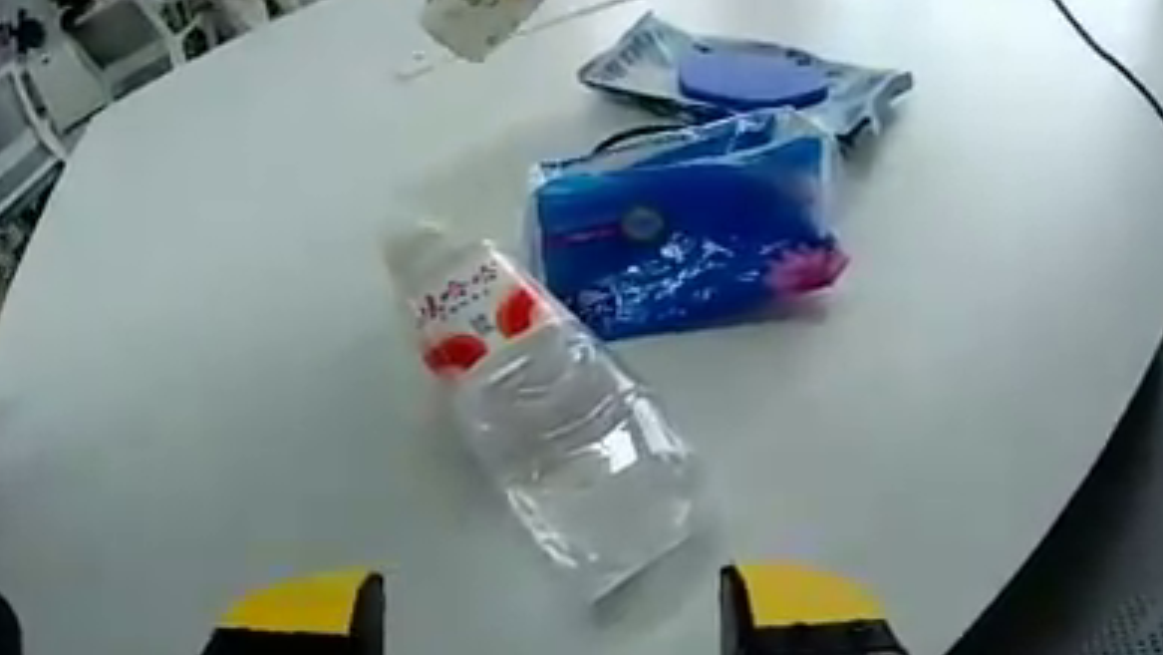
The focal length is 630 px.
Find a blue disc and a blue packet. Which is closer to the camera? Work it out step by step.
Blue disc: at (733, 79), depth ≈ 40.4 cm
Blue packet: at (689, 228), depth ≈ 27.0 cm
Comparison: 27.0 < 40.4
Answer: blue packet
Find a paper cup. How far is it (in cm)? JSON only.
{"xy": [467, 10], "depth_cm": 32.8}
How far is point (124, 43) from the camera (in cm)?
216.9
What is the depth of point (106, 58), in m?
2.17
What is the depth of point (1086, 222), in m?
0.25
